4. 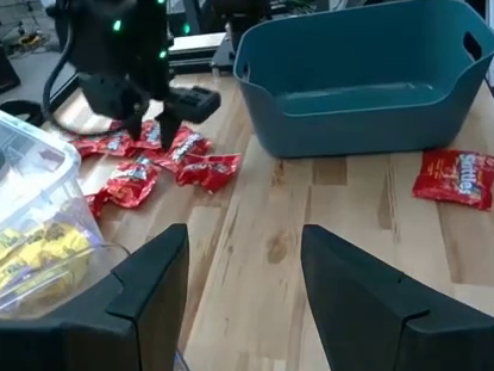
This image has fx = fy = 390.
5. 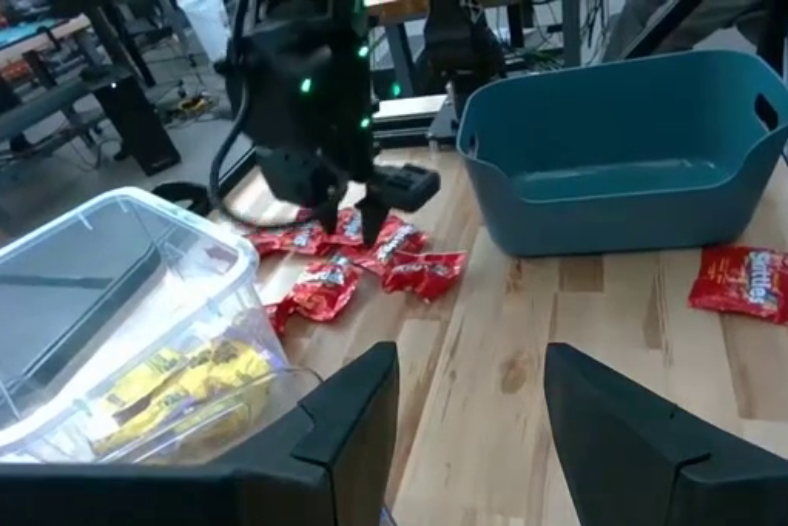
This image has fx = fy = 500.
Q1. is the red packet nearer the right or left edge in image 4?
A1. right

